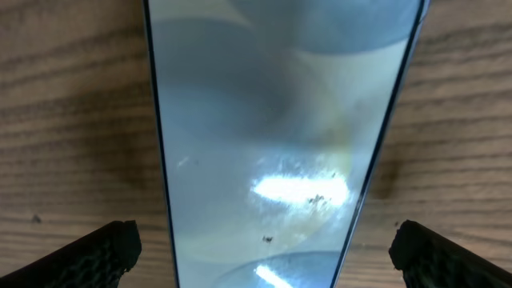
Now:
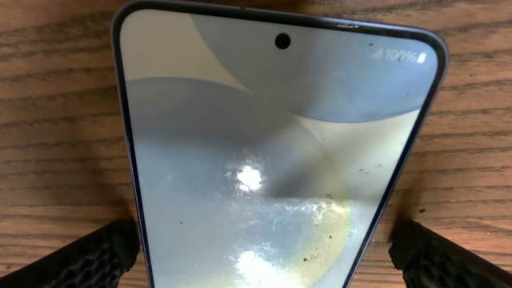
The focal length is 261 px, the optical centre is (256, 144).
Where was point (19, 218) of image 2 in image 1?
[83, 223]
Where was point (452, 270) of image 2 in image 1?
on the gripper
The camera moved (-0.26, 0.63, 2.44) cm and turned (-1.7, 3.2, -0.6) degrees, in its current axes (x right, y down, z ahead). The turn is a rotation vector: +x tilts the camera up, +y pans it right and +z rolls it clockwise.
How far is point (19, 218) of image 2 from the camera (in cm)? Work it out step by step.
Match in image 1: (83, 223)
Lens distortion: small
Corrected for the turn = (83, 223) rotated by (1.7, -3.2, 0.6) degrees = (62, 216)
Parallax in x = 62 - 19 = 43 px
Pixels from centre = 62 - 256 = -194 px
Depth = (focal length · move right - pixels from centre · move ahead) / parallax = (261 · (-0.26) - (-194) · 2.44) / 43 = (-67.86 - (-473.36)) / 43 = 405.5 / 43 = 9.4 cm
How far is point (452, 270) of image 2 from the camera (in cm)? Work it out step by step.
Match in image 1: it moves with the camera, so can't triangulate
Depth by eye ≈ 6.5 cm
